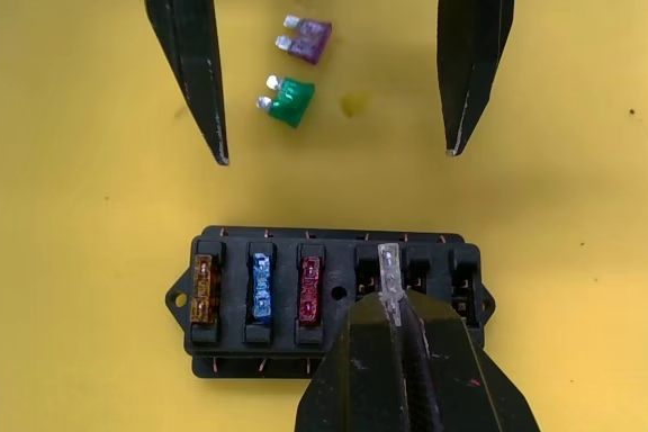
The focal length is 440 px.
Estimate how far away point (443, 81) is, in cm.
14.0
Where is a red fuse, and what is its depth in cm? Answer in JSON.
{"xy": [311, 263], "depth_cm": 12.6}
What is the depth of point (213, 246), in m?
0.13
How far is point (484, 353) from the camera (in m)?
0.07
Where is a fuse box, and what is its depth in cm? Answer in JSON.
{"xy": [260, 300], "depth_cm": 11.9}
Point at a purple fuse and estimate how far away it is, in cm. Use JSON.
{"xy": [307, 45], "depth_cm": 17.3}
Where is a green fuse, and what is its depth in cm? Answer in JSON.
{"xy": [293, 98], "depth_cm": 16.5}
